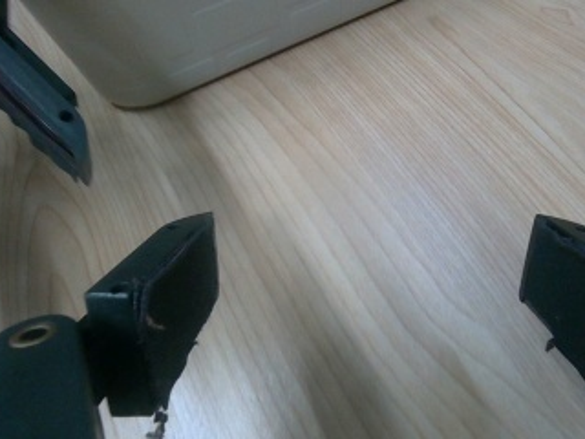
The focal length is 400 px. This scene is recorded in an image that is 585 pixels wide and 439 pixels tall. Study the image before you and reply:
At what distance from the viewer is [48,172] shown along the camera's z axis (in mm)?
201

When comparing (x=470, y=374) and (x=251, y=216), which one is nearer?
(x=470, y=374)

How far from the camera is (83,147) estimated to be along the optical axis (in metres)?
0.108

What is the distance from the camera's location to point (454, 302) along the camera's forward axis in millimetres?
135

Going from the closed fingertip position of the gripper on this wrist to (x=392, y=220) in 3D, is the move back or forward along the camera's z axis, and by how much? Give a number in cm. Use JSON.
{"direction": "forward", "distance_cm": 4.6}

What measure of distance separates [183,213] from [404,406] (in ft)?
0.380

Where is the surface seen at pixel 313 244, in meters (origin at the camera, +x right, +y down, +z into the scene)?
(0.009, 0.010, 0.157)

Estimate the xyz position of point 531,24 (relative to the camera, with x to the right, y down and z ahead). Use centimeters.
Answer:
(13.1, -10.7, 20.5)

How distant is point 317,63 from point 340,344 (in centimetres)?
15.0

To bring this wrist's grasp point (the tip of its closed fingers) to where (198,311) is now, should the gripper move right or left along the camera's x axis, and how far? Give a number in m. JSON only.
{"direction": "left", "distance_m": 0.037}

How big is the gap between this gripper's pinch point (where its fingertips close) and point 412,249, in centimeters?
4.6

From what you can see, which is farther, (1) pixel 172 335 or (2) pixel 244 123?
(2) pixel 244 123

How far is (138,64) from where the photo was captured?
0.191 metres

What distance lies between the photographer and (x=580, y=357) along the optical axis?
0.237ft

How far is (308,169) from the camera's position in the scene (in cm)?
17.7

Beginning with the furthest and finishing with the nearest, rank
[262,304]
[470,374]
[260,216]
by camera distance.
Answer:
[260,216], [262,304], [470,374]

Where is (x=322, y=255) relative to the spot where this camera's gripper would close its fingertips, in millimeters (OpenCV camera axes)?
(-8, 7, 43)

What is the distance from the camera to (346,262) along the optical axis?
0.151 metres

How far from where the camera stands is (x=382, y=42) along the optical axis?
0.215 m

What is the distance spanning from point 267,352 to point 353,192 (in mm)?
72

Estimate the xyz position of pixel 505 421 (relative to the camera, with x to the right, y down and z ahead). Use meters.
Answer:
(0.065, 0.061, 0.114)

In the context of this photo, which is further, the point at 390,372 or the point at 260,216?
the point at 260,216

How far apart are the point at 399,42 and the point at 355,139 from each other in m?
0.074

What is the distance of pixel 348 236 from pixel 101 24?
0.135 m

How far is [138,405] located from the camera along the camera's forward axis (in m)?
0.060

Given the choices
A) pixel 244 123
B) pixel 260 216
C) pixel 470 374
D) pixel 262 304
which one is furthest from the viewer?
pixel 244 123

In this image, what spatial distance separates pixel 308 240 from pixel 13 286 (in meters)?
0.120
